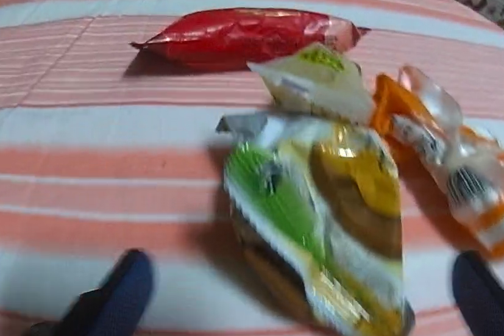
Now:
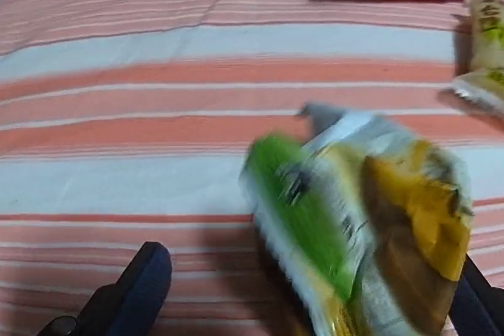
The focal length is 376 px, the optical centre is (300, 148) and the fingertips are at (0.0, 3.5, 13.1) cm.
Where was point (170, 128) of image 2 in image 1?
out of view
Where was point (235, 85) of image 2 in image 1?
[22, 178]
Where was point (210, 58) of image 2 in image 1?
[13, 145]
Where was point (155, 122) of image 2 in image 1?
out of view
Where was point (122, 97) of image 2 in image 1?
out of view
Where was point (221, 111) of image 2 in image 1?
[2, 206]
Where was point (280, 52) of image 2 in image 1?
[69, 143]
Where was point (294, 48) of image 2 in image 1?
[83, 139]
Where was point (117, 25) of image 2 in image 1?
out of view
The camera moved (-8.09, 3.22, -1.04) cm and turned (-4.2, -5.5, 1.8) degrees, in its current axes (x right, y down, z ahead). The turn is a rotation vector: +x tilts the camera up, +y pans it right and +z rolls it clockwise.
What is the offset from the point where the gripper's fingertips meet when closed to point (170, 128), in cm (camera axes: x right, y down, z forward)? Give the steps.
In image 1: out of view, so can't triangulate
Estimated depth ≈ 13.7 cm
Right of the camera ≈ -4.9 cm
Down from the camera ≈ -0.8 cm
From the fingertips = (right, down, depth) - fingertips = (-4.9, -0.8, 13.7) - (0.0, 3.5, 13.1) = (-4.9, -4.3, 0.6) cm
Between the fingers? no
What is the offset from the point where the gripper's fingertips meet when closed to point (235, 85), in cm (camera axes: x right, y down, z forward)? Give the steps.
In image 1: (22, 178)
Lens distortion: too large to triangulate
Estimated depth ≈ 15.2 cm
Right of the camera = (x - centre x) * depth / focal length = (235 - 300) * 15.2 / 376 = -2.6 cm
Down from the camera = (y - centre y) * depth / focal length = (85 - 148) * 15.2 / 376 = -2.5 cm
From the fingertips = (right, down, depth) - fingertips = (-2.6, -2.5, 15.2) - (0.0, 3.5, 13.1) = (-2.6, -6.0, 2.1) cm
Between the fingers? no
